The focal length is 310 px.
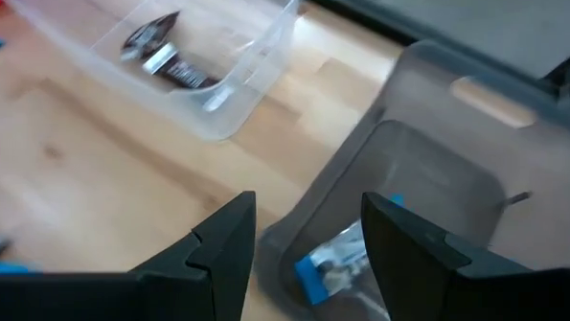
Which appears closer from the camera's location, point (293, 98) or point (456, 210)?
point (456, 210)

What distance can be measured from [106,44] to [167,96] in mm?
93

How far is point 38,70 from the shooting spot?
293 mm

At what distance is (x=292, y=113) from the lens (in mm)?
278

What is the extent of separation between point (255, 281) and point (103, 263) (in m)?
0.109

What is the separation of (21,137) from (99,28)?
5.21 inches

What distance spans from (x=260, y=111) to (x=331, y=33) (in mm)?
121

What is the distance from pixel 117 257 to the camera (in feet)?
0.736

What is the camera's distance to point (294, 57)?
30.6 cm

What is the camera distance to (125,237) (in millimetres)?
230

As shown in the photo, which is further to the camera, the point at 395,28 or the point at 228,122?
the point at 395,28

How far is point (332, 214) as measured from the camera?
0.240m

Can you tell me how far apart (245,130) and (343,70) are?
0.113 m

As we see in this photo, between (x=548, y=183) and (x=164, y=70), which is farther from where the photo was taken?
(x=164, y=70)

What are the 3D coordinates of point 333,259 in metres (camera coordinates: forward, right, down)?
(0.208, 0.033, 0.066)

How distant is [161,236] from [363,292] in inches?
5.94

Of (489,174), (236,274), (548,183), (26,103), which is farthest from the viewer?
(26,103)

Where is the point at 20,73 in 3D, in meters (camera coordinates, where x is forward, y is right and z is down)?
(0.291, -0.249, -0.082)

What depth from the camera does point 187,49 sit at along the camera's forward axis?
30.6 cm

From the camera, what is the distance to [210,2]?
335 millimetres

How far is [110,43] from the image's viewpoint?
0.307 meters

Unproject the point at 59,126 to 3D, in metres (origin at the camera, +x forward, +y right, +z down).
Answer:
(0.268, -0.194, -0.029)

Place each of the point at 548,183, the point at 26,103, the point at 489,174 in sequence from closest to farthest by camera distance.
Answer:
the point at 548,183 → the point at 489,174 → the point at 26,103
